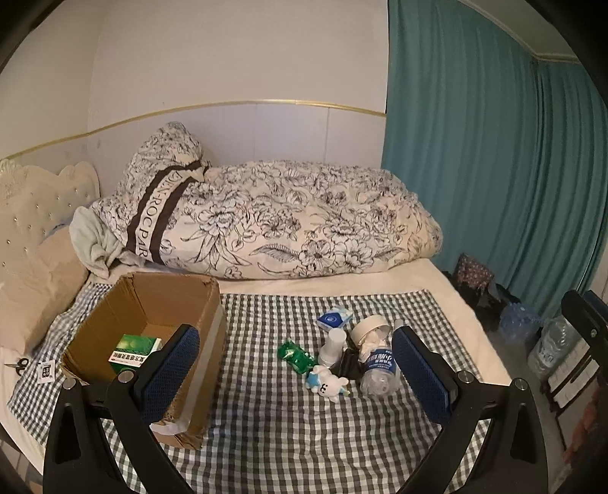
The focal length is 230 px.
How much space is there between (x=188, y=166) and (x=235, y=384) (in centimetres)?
77.5

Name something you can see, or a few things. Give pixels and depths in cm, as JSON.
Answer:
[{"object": "checked blanket", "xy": [266, 436], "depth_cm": 29.3}]

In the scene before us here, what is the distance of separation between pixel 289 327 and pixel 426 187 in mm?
1339

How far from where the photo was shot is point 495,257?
1544mm

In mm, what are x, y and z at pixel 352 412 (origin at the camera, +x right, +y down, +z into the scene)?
(98, 259, 330)

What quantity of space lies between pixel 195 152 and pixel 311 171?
52.0 cm

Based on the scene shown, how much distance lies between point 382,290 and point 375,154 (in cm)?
91.0

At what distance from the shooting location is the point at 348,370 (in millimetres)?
367

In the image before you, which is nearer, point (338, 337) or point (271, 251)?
point (338, 337)

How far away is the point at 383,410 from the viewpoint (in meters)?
0.328

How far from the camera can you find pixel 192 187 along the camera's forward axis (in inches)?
26.30

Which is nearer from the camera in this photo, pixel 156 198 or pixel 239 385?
pixel 239 385

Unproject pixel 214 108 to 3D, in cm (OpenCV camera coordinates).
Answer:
(-45.0, -85.6, 105.9)

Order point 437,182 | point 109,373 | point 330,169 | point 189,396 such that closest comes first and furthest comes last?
1. point 189,396
2. point 109,373
3. point 330,169
4. point 437,182

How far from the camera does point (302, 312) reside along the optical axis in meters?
0.560

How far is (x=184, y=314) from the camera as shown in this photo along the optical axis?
0.455 metres

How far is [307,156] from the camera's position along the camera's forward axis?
120.7cm

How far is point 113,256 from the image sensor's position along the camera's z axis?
0.633 m
